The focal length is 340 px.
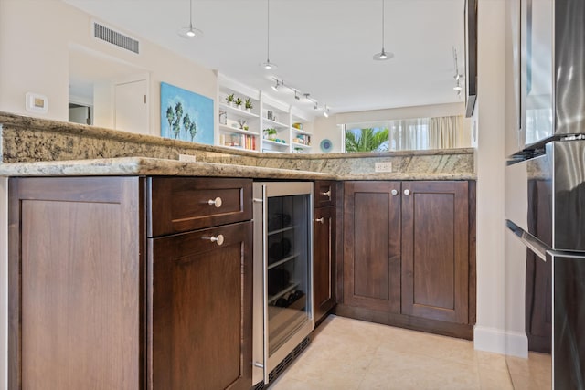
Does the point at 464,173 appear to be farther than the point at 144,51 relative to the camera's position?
No

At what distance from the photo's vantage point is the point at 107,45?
365cm

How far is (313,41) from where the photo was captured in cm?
416

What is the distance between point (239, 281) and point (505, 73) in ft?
5.34

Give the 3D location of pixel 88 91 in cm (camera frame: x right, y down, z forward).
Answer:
(-322, -163, 543)

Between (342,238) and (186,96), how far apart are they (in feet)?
11.1

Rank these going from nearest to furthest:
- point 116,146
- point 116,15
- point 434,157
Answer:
point 116,146 → point 434,157 → point 116,15

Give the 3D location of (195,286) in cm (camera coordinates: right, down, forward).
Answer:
(-28, 26, 98)

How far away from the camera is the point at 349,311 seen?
219 cm

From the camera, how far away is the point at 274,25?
371 centimetres

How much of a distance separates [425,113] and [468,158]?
595 centimetres

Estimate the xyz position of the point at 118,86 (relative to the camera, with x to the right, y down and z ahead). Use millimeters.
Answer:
(-2244, -1402, 4434)

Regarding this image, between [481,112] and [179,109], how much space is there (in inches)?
146

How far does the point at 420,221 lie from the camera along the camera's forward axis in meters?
1.93

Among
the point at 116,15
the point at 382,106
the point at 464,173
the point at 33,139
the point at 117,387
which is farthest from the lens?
the point at 382,106

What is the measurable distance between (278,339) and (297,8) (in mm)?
3060

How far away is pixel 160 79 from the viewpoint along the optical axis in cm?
428

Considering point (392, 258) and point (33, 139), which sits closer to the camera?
point (33, 139)

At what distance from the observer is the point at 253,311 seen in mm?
1268

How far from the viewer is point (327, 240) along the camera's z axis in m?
2.03

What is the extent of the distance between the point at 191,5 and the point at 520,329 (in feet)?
11.7

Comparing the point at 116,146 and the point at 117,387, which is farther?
the point at 116,146

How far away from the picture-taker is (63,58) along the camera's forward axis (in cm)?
325
